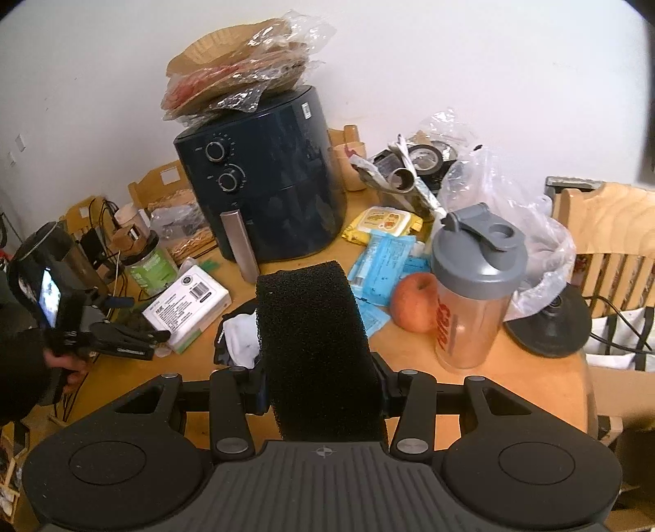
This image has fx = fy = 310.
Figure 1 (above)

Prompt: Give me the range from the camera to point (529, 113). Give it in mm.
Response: 545 mm

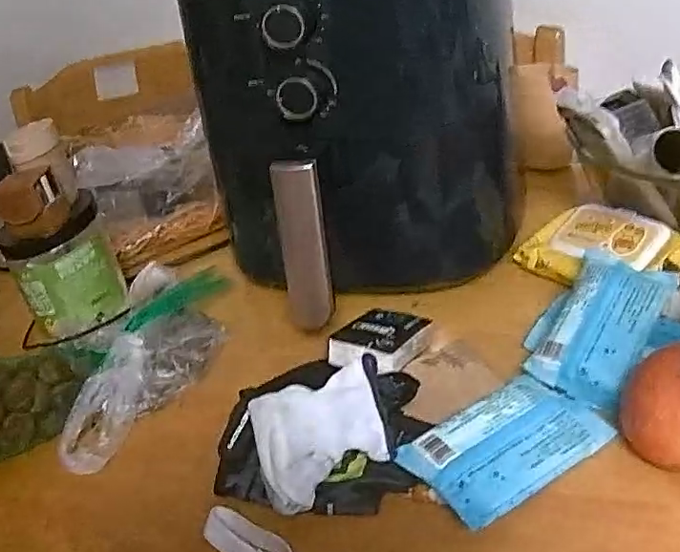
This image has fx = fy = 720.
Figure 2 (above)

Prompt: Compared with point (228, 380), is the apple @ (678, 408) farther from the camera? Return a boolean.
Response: False

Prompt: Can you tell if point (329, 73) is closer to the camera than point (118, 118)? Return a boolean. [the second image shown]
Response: True

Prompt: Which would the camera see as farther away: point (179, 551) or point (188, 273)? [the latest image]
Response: Point (188, 273)

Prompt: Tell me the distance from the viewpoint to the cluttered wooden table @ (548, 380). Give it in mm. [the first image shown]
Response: 281 mm

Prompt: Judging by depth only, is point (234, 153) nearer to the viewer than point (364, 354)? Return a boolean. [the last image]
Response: False

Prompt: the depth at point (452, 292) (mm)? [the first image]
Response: 242 mm

